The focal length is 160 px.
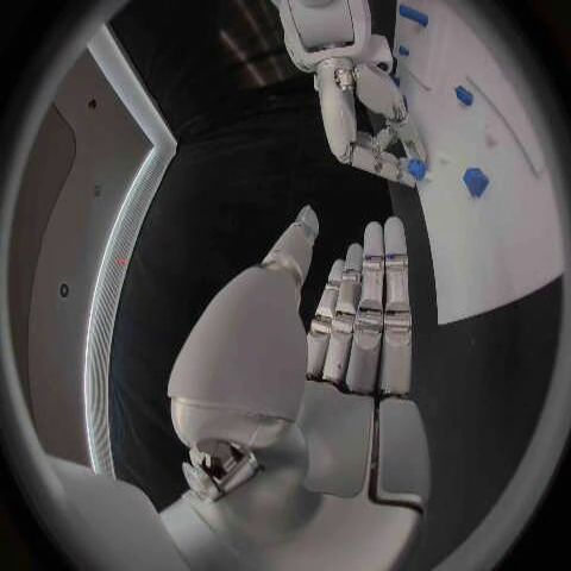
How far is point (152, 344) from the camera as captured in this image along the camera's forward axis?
712mm

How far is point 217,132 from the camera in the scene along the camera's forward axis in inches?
48.05

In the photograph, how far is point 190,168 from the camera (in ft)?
3.647

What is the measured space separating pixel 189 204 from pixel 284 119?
92.9cm

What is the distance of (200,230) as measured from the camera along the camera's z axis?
867 millimetres

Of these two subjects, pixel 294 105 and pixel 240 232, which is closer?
pixel 240 232

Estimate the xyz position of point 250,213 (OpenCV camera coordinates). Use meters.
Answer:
(-0.202, -0.310, 0.833)

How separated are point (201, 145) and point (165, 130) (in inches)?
18.54

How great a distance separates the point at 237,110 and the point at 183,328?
5.017 ft

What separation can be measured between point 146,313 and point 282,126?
56.46 inches

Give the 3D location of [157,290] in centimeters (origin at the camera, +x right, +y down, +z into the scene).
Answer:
(-79.5, 2.7, 80.2)

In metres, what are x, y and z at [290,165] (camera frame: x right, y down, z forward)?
(0.018, -0.578, 0.885)

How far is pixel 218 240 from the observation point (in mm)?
819

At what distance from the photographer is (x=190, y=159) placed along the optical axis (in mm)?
1157

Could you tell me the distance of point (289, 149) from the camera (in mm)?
941

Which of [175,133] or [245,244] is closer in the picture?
[245,244]

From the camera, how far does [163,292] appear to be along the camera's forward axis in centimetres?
79.2

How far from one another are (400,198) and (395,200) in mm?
30

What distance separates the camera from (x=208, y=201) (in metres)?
0.926

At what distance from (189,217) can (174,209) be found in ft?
0.740

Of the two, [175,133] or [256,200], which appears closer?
[256,200]
